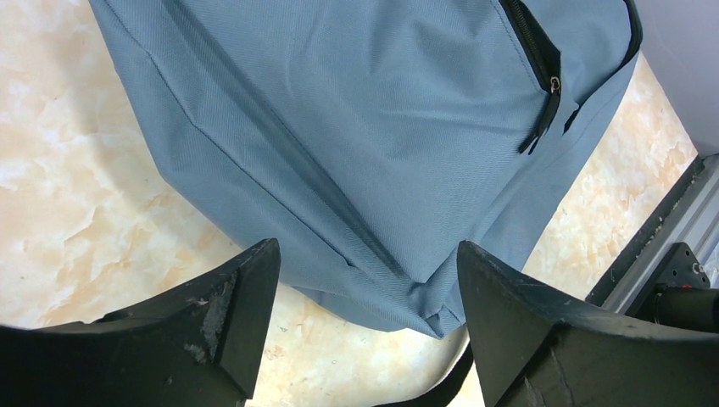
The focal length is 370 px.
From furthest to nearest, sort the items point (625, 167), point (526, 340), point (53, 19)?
point (625, 167) → point (53, 19) → point (526, 340)

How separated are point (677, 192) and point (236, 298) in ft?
1.966

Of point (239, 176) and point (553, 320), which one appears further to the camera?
point (239, 176)

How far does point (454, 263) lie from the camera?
260 millimetres

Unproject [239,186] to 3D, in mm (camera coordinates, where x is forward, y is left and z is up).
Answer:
(204, 70, 10)

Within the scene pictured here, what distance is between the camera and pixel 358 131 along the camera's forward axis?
201 mm

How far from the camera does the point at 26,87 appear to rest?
22.7 cm

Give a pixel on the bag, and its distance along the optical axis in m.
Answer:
(364, 145), 0.204 m

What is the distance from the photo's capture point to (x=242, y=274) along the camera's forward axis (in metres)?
0.107

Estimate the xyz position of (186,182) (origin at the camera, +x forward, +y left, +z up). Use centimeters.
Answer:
(19.2, 9.4, 1.1)

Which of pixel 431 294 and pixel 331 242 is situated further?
pixel 431 294

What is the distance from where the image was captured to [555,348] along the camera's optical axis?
0.229ft

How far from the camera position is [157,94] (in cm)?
19.1

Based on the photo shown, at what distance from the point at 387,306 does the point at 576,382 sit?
0.546 ft

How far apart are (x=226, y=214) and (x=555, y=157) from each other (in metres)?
0.268

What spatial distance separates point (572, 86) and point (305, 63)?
0.810 ft

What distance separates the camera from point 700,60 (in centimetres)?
50.9

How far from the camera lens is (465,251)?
0.133 m
